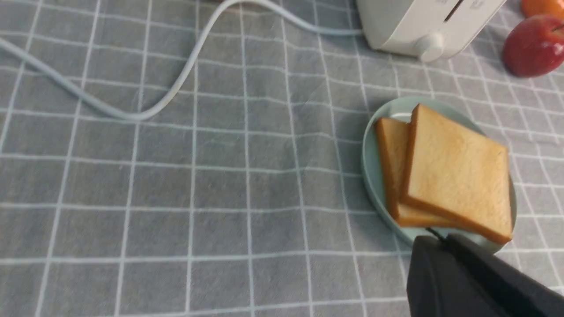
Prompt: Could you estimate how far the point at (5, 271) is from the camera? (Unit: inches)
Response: 10.1

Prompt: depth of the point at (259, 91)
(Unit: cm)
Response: 40.1

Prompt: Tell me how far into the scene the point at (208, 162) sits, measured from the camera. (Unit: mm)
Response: 345

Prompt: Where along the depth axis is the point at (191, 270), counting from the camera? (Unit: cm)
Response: 30.0

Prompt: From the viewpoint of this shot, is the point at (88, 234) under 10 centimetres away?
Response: no

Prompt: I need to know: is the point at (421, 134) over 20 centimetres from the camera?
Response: yes

